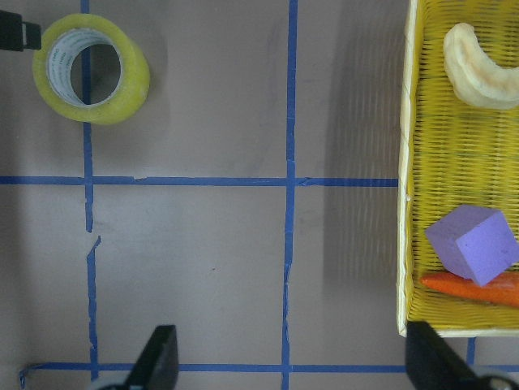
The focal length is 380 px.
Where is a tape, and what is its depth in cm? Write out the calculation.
Pixel: (78, 32)
Edge pixels: (53, 108), (125, 36)
Size in pixels = sqrt((125 - 53)^2 + (108 - 36)^2) = 102 px
True size: about 11.0 cm
Depth = focal length * true size / size in pixels = 380 * 11.0 / 102 = 41.0 cm
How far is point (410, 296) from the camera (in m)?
0.421
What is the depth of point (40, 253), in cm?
46.9
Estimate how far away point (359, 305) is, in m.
0.475
